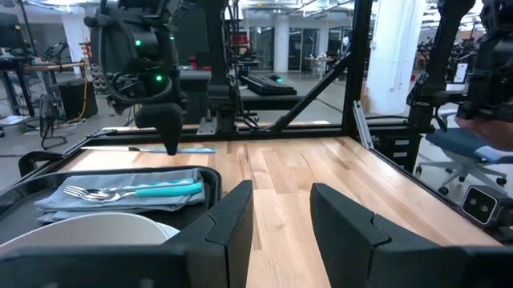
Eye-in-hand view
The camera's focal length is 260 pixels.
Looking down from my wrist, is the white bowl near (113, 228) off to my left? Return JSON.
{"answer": true}
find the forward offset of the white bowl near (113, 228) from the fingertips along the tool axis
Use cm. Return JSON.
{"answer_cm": 13.5}
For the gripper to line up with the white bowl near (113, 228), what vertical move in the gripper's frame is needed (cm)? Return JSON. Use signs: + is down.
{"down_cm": 12.4}
